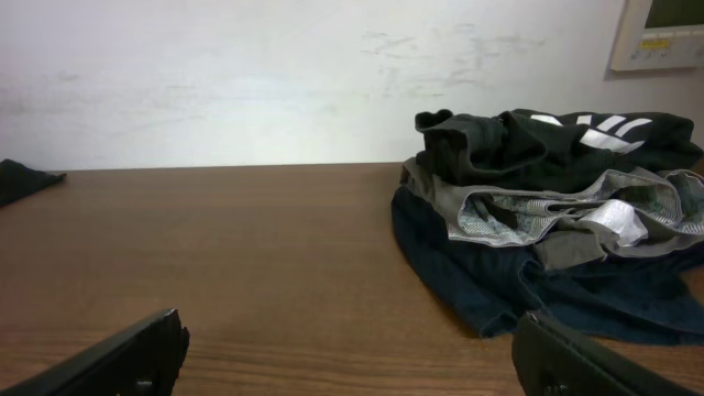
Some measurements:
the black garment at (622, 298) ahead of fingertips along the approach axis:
158 mm
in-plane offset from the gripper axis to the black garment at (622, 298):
right by 222 mm, then down by 124 mm
